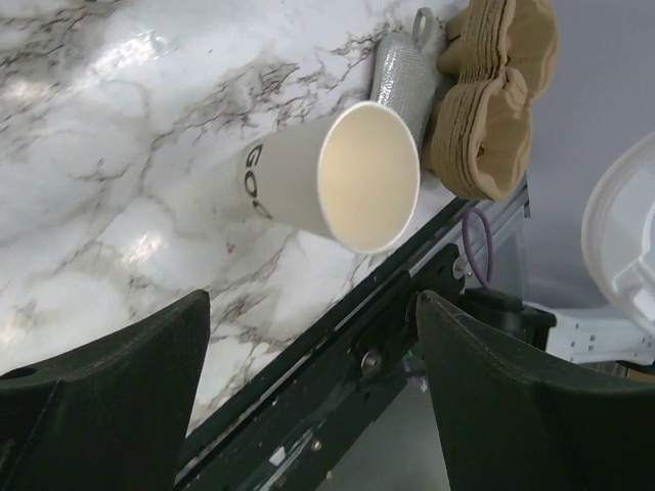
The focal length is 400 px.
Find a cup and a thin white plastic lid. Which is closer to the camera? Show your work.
Cup: at (338, 178), depth ≈ 26.1 cm
Thin white plastic lid: at (617, 222), depth ≈ 13.7 cm
Comparison: 13.7 < 26.1
Closer to the camera: thin white plastic lid
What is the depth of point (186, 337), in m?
0.12
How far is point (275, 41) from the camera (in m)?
0.30
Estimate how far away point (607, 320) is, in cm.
40.3
